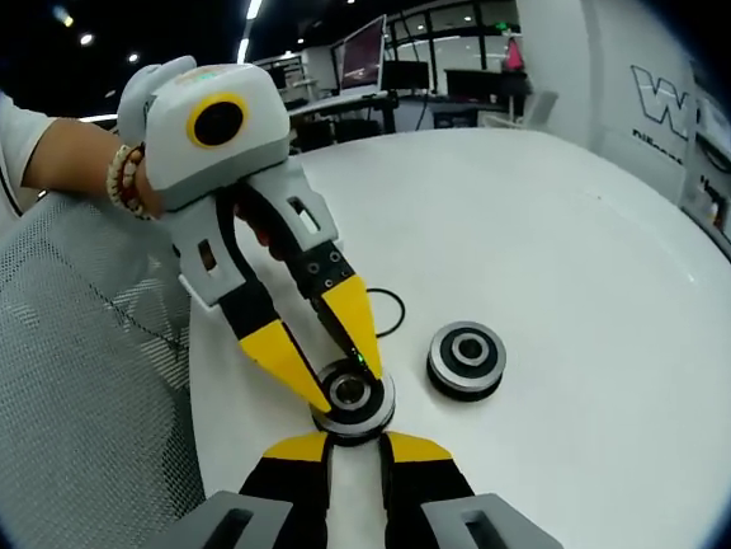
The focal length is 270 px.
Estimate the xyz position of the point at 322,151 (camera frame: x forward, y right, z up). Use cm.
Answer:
(54.2, -9.0, 26.9)

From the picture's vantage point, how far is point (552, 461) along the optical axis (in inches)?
3.50

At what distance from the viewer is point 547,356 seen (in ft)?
0.454

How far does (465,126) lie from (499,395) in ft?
7.513

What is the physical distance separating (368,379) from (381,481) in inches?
2.02

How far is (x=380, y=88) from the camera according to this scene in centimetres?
57.2

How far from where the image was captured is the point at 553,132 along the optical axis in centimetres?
148.9

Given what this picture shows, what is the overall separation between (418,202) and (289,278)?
0.569ft

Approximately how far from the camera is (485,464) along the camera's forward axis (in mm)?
98

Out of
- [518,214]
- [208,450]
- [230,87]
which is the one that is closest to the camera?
[230,87]

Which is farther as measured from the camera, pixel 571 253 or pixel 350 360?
pixel 571 253

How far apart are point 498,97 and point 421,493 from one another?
2.818 m

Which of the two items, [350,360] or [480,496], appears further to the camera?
[350,360]

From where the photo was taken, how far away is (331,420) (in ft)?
0.360

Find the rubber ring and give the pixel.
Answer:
(402, 310)

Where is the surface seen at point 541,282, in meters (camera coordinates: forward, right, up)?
(0.189, 0.145, -0.003)

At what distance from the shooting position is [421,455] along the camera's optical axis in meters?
0.079

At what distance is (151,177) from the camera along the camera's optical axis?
8.7cm
